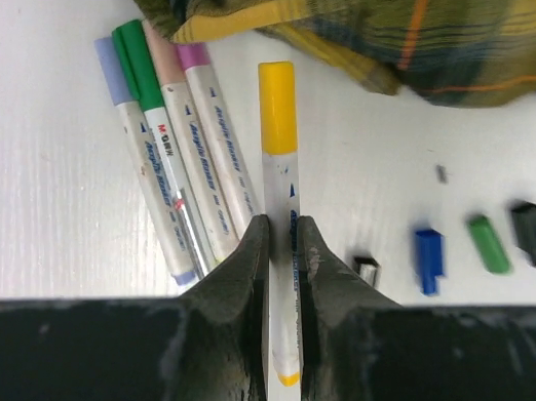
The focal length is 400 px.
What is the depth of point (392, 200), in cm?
20.8
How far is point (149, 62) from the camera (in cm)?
18.3
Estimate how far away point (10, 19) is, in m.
0.184
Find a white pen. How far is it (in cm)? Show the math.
Location: (194, 57)
Edge pixels: (208, 141), (233, 133)
Span in pixels = sqrt((233 - 208)^2 + (141 - 133)^2) = 26 px
Real span: about 1.3 cm
Distance from the camera = focal length * real span / span in pixels = 400 * 1.3 / 26 = 20.0 cm
